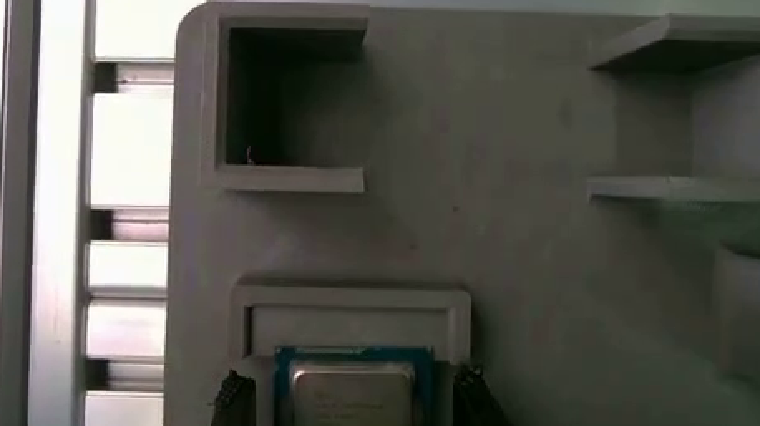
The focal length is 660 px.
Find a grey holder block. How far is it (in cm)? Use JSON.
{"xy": [721, 98], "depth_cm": 15.7}
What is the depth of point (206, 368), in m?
0.17
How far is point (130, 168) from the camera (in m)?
0.18
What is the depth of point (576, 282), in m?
0.17
